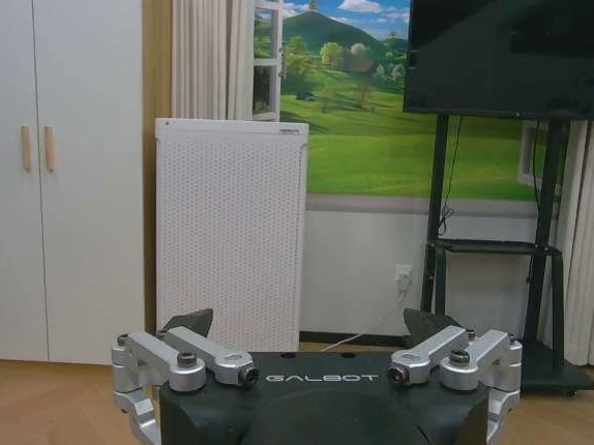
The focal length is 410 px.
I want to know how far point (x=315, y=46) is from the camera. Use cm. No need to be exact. Point (x=315, y=46) appears at a camera distance of 191 cm.
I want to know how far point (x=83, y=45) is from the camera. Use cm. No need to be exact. Point (x=83, y=45) appears at a camera distance of 144 cm.
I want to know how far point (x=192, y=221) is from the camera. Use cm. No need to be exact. Point (x=192, y=221) appears at a camera distance of 151 cm.
